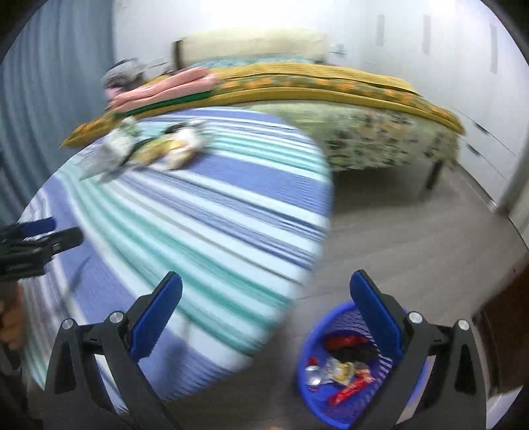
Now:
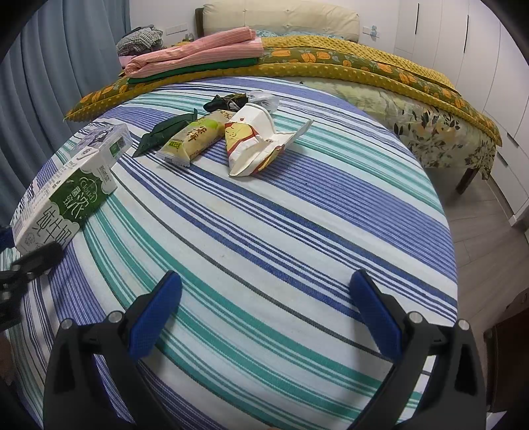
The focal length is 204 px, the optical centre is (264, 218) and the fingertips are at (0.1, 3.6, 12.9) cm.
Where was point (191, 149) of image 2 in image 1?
[146, 158]
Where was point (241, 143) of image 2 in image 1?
[172, 151]
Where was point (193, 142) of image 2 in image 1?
[148, 153]
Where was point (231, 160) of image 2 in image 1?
[165, 161]
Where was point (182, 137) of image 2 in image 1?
[141, 151]
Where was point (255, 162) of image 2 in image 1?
[178, 161]
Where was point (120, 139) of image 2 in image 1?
[107, 158]
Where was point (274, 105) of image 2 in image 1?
[204, 126]
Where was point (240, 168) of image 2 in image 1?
[169, 165]
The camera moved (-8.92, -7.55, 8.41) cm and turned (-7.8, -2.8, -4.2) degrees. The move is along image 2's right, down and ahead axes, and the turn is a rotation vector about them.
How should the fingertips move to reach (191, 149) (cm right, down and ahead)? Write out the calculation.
Match in image 1: (146, 158)
Lens distortion: too large to triangulate
Depth by eye ~ 16.9 cm
Right of the camera ~ -6.6 cm
Down from the camera ~ -6.2 cm
From the fingertips = (right, down, depth) - fingertips = (-6.6, -6.2, 16.9) - (0.1, 3.6, 12.9) = (-6.7, -9.8, 4.0) cm
If I closed now, would that point be between the fingertips? no
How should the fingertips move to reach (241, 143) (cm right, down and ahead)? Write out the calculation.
Match in image 1: (172, 151)
Lens distortion: too large to triangulate
Depth by eye ~ 16.3 cm
Right of the camera ~ -1.9 cm
Down from the camera ~ -6.3 cm
From the fingertips = (right, down, depth) - fingertips = (-1.9, -6.3, 16.3) - (0.1, 3.6, 12.9) = (-2.0, -9.9, 3.4) cm
If I closed now, would that point be between the fingertips? no
